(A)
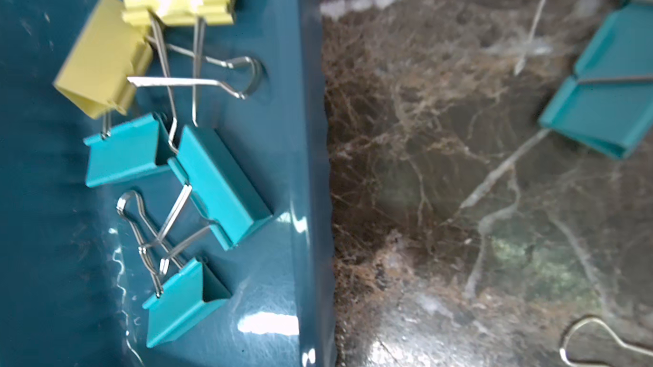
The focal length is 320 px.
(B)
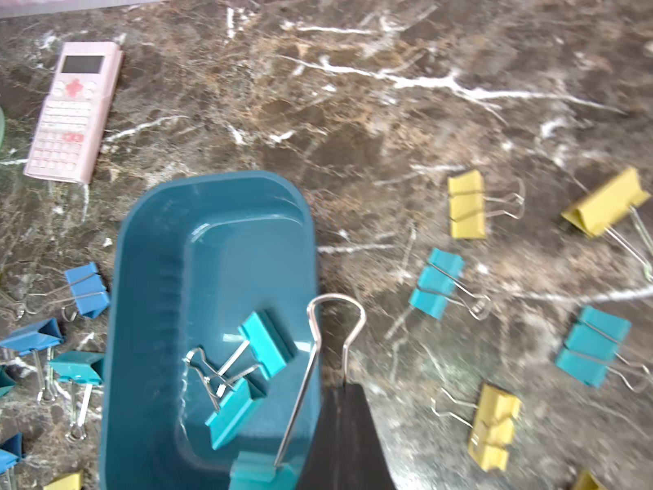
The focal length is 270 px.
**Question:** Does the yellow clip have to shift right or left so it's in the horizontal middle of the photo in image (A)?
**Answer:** right

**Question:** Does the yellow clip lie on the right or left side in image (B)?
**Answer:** right

